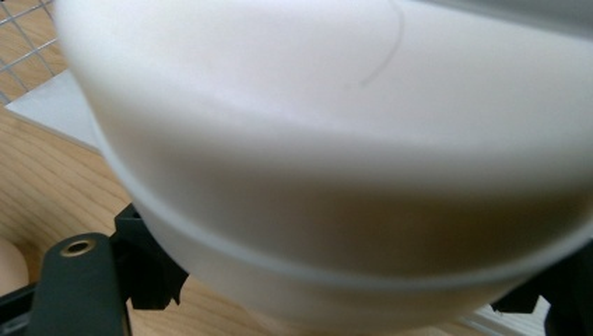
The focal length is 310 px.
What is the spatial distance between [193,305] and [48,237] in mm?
103

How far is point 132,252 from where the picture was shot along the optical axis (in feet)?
0.238

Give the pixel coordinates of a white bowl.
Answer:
(336, 161)

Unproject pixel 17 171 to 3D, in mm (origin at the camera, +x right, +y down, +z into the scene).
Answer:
(-196, 3, 212)

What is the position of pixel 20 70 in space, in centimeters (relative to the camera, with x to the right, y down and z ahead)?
(-26.9, -9.5, 29.5)

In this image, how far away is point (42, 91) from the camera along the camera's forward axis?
246 millimetres

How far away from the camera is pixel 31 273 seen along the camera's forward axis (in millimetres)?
165

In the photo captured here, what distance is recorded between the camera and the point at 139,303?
75 millimetres

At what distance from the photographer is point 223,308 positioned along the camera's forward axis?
148mm

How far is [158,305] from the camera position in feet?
0.247

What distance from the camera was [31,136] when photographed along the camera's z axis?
234 mm

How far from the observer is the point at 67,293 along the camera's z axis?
0.175 feet

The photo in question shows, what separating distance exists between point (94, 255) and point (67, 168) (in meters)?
0.192

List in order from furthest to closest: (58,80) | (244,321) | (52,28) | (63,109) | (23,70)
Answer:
(52,28), (23,70), (58,80), (63,109), (244,321)

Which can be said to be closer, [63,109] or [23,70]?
[63,109]

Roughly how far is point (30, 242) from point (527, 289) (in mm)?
236

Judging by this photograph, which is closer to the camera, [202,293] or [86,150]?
[202,293]
